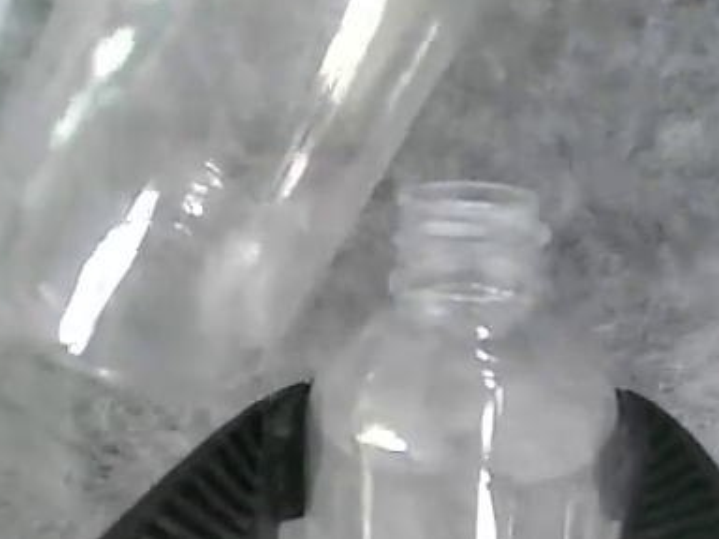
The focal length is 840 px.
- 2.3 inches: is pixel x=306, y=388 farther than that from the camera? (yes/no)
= Yes.
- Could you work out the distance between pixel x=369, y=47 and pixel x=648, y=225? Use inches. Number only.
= 2.0
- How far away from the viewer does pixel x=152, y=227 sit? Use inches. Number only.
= 5.5
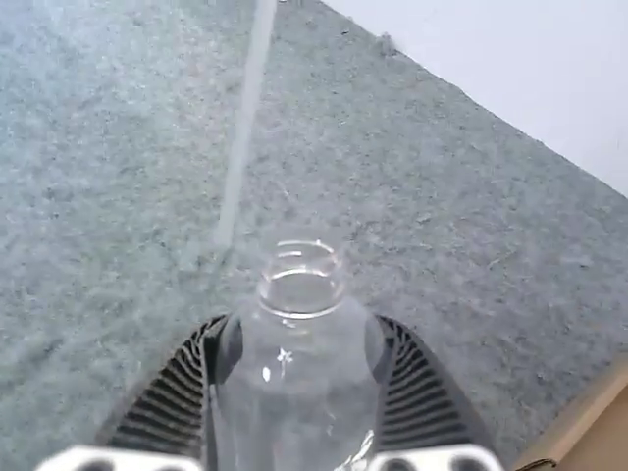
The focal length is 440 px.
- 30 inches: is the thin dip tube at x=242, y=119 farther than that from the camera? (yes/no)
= No.
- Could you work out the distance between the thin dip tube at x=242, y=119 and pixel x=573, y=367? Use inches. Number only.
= 11.6
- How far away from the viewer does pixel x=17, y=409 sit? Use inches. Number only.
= 8.3
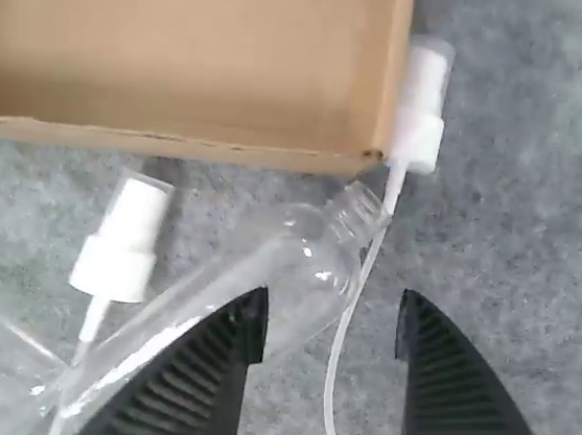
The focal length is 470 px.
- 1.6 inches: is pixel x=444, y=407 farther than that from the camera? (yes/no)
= Yes.
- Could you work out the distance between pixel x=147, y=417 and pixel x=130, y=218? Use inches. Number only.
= 4.5
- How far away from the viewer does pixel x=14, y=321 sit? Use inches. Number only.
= 8.0
